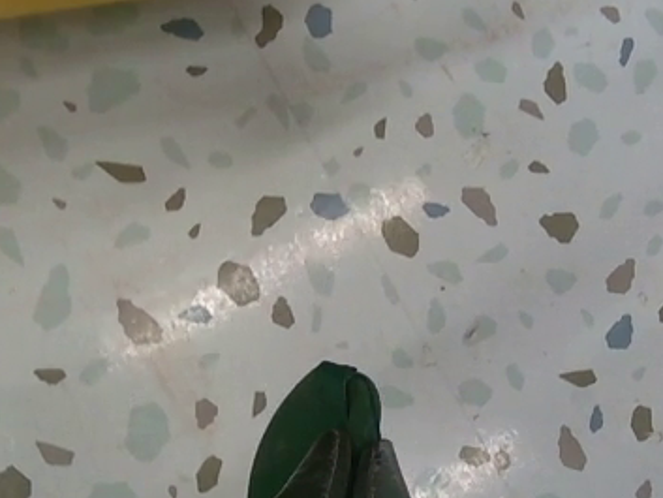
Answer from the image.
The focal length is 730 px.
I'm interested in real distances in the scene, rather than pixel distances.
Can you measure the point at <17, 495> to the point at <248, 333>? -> Estimated: 100 millimeters.
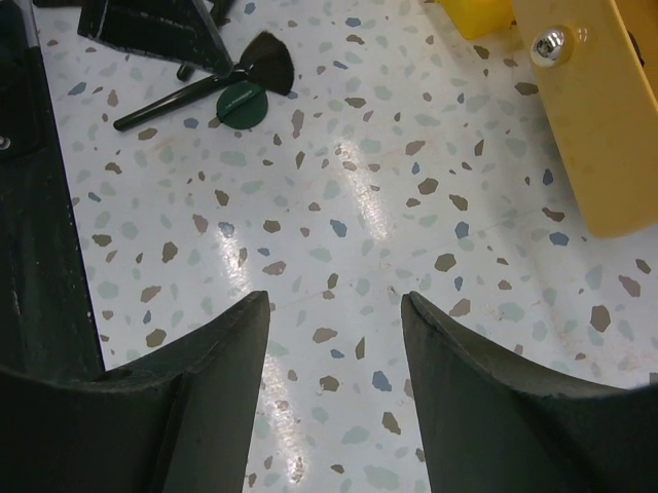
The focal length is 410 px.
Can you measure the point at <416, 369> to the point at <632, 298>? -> Estimated: 297 millimeters.
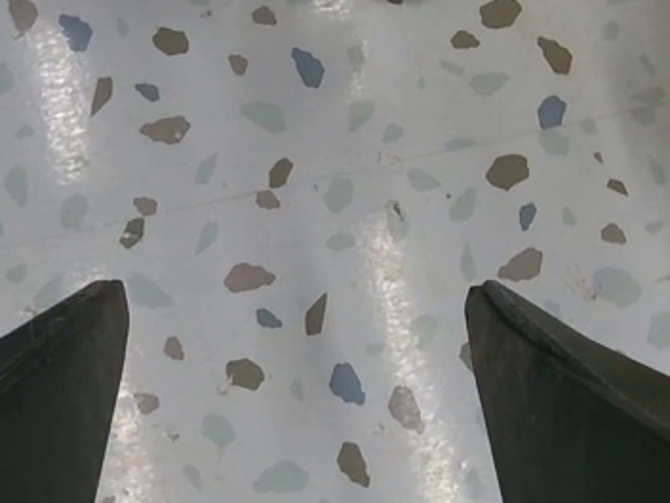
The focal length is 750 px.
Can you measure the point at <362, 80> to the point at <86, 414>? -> Estimated: 231 millimeters.
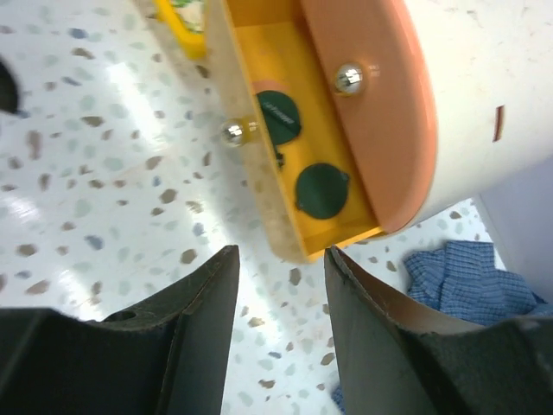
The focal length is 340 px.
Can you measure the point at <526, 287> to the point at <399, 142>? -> Estimated: 460 millimeters.
